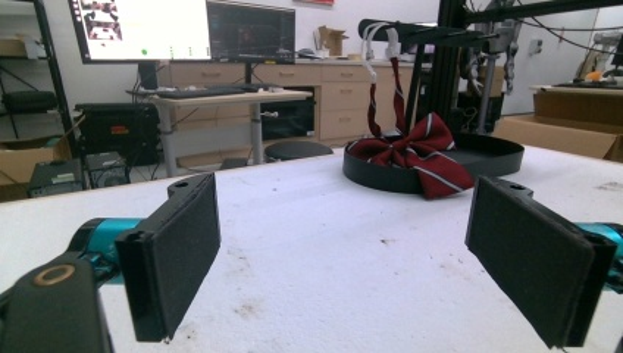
I'd like the distance from the camera to point (x=554, y=90).
(a) 5.7 ft
(b) 3.4 ft
(a) 5.7 ft

Now find how far point (x=279, y=258) is from point (x=366, y=83).
(a) 5.5 ft
(b) 19.8 ft
(c) 10.5 ft
(d) 2.9 ft
(c) 10.5 ft

Out of point (x=559, y=111) and point (x=219, y=336), which is closer in?
(a) point (x=219, y=336)
(b) point (x=559, y=111)
(a) point (x=219, y=336)

What's the difference between how far point (x=8, y=143) is and how far point (x=279, y=258) is from the camera?
(a) 12.8 ft
(b) 27.1 ft
(c) 6.0 ft
(d) 57.7 ft
(c) 6.0 ft

camera to point (x=344, y=222) longer than camera to point (x=366, y=83)?
(a) No
(b) Yes
(a) No

Measure point (x=559, y=111) to point (x=344, y=222), straight line.
(a) 4.5 ft
(b) 6.8 ft
(b) 6.8 ft

